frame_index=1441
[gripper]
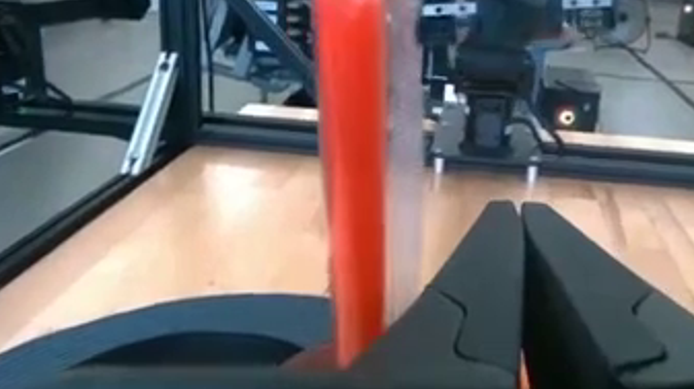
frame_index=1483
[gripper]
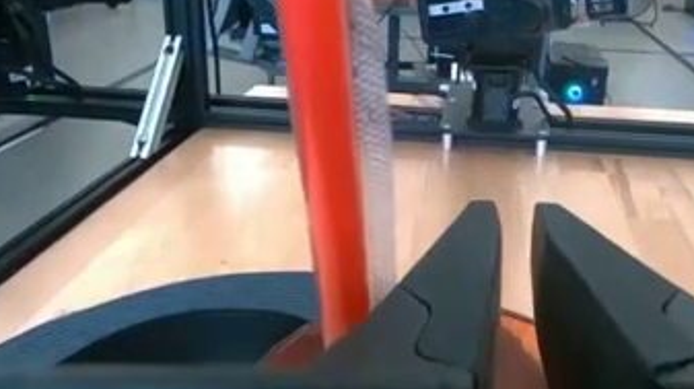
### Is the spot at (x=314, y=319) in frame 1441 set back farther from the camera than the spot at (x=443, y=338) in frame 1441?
Yes.

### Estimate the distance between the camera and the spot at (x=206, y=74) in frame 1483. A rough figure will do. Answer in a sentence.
The camera sees the spot at (x=206, y=74) in frame 1483 at a depth of 79 cm.

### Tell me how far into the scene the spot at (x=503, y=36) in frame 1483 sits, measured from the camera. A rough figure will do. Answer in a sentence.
Measured from the camera, the spot at (x=503, y=36) in frame 1483 is 60 cm away.

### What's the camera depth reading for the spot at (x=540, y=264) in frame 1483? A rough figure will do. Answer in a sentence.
The spot at (x=540, y=264) in frame 1483 lies at roughly 9 cm from the camera.

